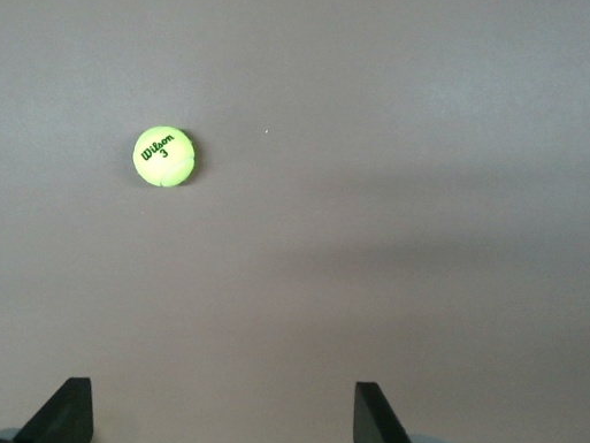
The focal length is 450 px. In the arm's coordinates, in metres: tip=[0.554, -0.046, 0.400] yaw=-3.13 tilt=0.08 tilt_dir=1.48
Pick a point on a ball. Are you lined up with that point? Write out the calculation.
Ball: at (162, 152)
Spot straight below the gripper: (246, 235)
Gap right in the image ≈ -0.087 m
Gap up in the image ≈ 0.103 m
Image right, in the arm's axes = (cos(yaw), sin(yaw)) = (cos(-3.13), sin(-3.13)) = (-1.000, -0.012)
Image up, in the arm's axes = (-sin(yaw), cos(yaw)) = (0.012, -1.000)
Move = gap right × image right + gap up × image up = -0.087 × (-1.000, -0.012) + 0.103 × (0.012, -1.000) = (0.088, -0.102) m
Target = tip + move = (0.554, -0.046) + (0.088, -0.102) = (0.642, -0.148) m
Distance to move = √(0.088² + (-0.102)²) = 0.135 m
Lined up (within 0.02 m)? 0.135 ≥ 0.02, so no
